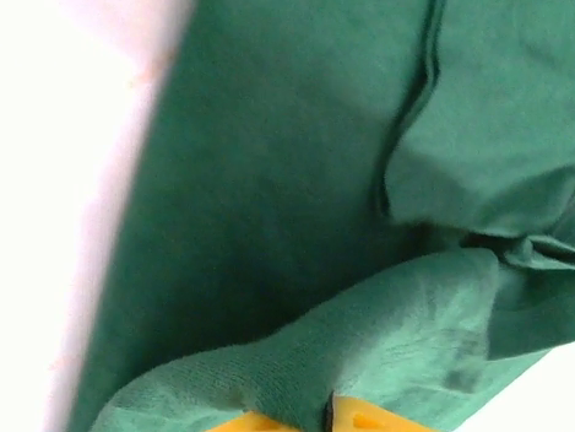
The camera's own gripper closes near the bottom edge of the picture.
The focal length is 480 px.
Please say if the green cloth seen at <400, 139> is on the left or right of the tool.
right
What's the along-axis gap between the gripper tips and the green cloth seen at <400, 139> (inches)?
3.0
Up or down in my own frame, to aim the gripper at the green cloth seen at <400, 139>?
up
